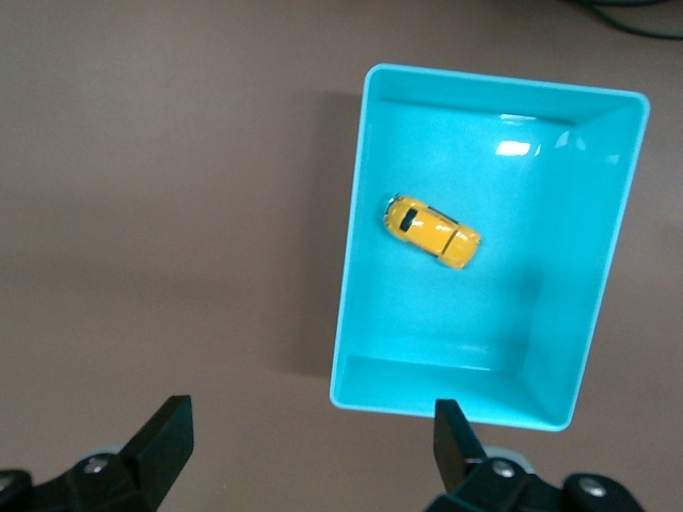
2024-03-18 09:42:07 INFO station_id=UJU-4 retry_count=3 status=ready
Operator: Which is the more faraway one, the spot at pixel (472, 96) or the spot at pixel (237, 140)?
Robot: The spot at pixel (237, 140).
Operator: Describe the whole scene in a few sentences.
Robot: A bright blue plastic bin rests on a plain brownish surface, with a small yellow toy car inside it. Two black gripper fingers reach in from the bottom of the view. A dark cable is partly visible in the top right corner.
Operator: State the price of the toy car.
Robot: Can't tell from the photo.
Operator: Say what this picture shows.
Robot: A yellow toy car sits inside a bright blue rectangular bin on a brownish surface, with black gripper fingers at the bottom edge.
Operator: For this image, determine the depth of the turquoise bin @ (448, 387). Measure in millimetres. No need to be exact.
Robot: 457 mm.
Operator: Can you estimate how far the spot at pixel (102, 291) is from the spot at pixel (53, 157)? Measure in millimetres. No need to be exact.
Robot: 164 mm.
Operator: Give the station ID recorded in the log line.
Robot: The station ID is UJU-4.
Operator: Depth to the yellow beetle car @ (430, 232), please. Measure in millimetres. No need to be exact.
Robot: 434 mm.
